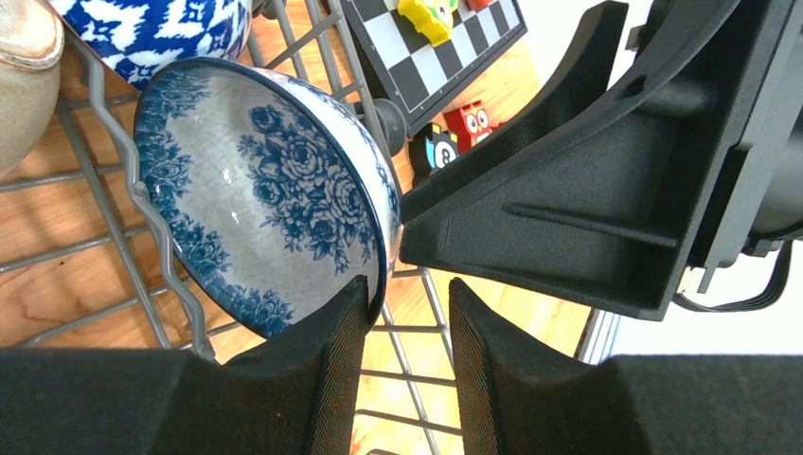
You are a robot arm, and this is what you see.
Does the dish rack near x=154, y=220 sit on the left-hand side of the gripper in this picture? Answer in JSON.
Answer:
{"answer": true}
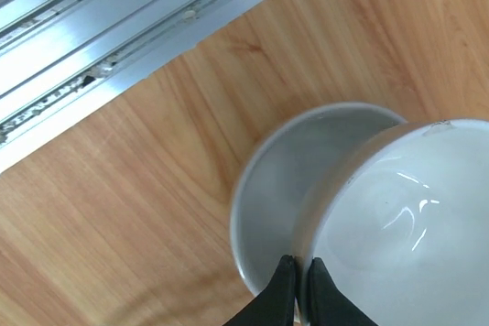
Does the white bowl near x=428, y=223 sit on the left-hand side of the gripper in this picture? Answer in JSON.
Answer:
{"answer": false}
